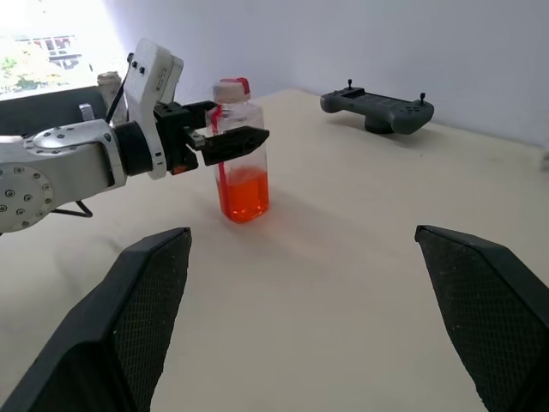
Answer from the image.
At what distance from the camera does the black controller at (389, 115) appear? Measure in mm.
527 mm
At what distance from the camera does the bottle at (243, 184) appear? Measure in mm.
364 mm
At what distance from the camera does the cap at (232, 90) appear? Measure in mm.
306 mm
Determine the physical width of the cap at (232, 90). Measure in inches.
1.3 in
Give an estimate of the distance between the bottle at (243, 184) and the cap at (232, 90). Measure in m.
0.100 m
